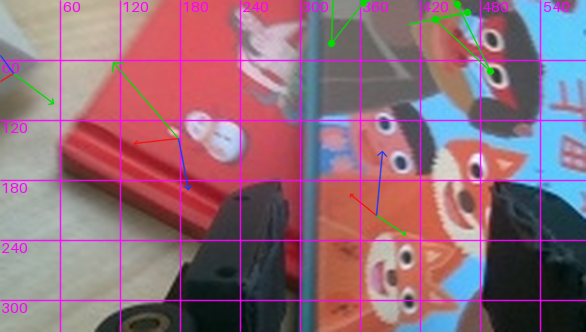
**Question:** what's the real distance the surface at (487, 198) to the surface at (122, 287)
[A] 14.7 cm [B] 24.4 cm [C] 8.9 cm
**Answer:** [C] 8.9 cm

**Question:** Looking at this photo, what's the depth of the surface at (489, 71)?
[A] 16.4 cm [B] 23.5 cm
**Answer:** [A] 16.4 cm

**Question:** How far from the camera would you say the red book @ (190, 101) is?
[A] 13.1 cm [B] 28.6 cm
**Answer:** [A] 13.1 cm

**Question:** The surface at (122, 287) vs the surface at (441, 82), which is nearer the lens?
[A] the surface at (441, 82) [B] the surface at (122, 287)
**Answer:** [B] the surface at (122, 287)

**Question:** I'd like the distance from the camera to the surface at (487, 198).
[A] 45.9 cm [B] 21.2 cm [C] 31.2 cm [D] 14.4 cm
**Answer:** [D] 14.4 cm

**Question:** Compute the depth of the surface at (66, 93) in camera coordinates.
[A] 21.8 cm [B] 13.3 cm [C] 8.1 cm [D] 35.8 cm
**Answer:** [B] 13.3 cm

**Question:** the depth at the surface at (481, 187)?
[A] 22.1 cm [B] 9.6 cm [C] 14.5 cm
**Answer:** [C] 14.5 cm

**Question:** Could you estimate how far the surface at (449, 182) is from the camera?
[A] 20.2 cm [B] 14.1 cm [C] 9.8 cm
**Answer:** [B] 14.1 cm

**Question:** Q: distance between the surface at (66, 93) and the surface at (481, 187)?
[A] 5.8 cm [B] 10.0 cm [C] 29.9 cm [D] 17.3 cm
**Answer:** [B] 10.0 cm

